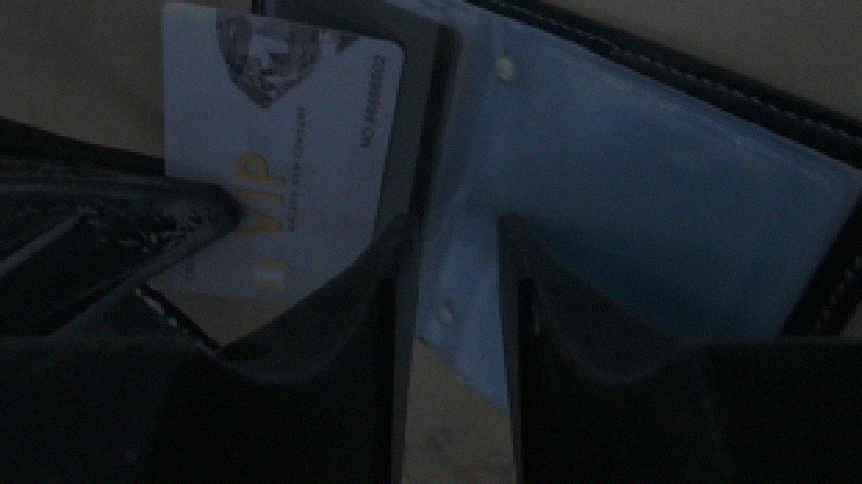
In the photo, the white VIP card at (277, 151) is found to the left of the gripper.
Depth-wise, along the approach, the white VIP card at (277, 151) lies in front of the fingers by 0.8 inches.
